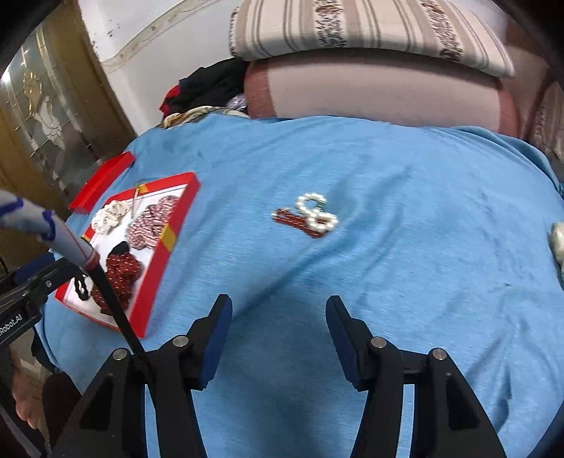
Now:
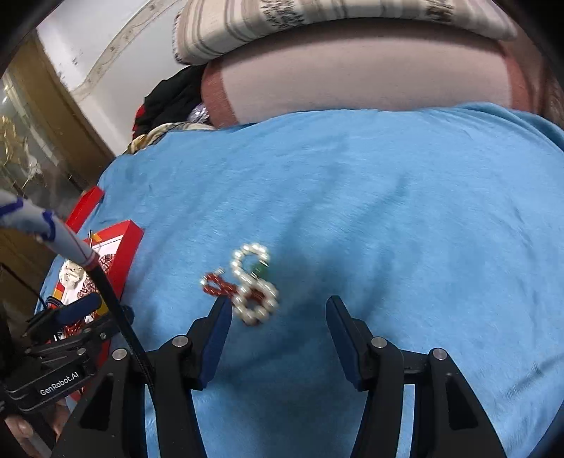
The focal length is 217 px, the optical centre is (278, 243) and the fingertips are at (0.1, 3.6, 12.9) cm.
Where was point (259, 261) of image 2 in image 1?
[318, 202]
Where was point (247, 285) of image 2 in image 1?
[311, 216]
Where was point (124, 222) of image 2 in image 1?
[184, 174]
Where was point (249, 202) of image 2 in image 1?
[301, 171]
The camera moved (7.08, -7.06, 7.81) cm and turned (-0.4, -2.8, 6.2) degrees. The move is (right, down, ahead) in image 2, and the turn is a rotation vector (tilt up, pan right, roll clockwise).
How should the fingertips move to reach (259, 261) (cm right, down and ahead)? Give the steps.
In image 1: (318, 202)
Lens distortion: small
Corrected for the turn = (318, 202) rotated by (0.4, 2.8, -6.2) degrees = (324, 195)
Parallax in y = 195 − 261 = -66 px
Pixels from centre = 195 − 243 = -48 px
Depth = (focal length × move down − pixels from centre × move ahead) ÷ parallax = (217 × (-7.06) − (-48) × 7.81) ÷ (-66) = (-1532.02 − (-374.88)) ÷ (-66) = -1157.14 ÷ (-66) = 17.5 cm
Right of the camera = (x − centre x) × depth ÷ focal length = (259 − 278) × 17.5 ÷ 217 = -1.5 cm
Down from the camera = (y − centre y) × depth ÷ focal length = (261 − 243) × 17.5 ÷ 217 = 1.5 cm
From the fingertips = (right, down, depth) − fingertips = (-1.5, 1.5, 17.5) − (0.1, 3.6, 12.9) = (-1.6, -2.1, 4.6) cm
Between the fingers? no
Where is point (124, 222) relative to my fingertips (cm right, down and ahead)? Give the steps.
In image 1: (184, 174)
Lens distortion: too large to triangulate
Depth by eye ≈ 25.3 cm
Right of the camera ≈ -22.1 cm
Down from the camera ≈ -2.9 cm
From the fingertips = (right, down, depth) − fingertips = (-22.1, -2.9, 25.3) − (0.1, 3.6, 12.9) = (-22.2, -6.5, 12.4) cm
Between the fingers? no
